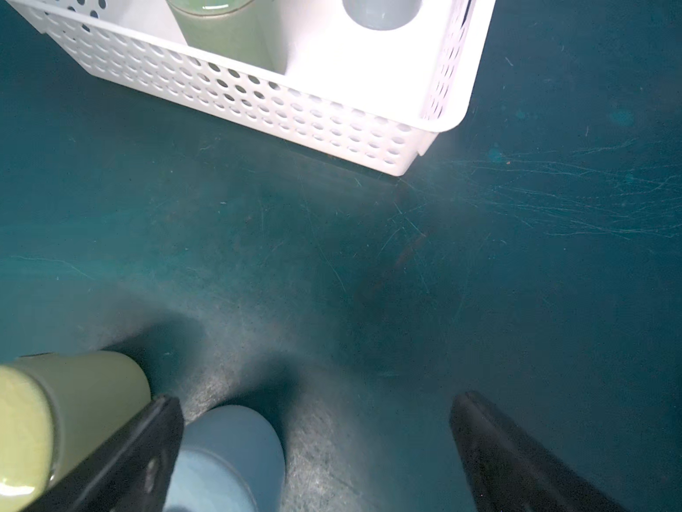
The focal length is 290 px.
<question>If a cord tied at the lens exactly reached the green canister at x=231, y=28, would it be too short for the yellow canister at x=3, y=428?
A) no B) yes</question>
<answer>A</answer>
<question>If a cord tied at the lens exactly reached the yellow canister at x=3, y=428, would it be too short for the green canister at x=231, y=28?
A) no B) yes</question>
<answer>B</answer>
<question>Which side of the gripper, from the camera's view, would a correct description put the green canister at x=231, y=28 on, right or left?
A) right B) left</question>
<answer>B</answer>
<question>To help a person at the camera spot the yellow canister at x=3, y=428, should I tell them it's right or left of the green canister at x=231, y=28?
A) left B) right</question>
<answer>A</answer>
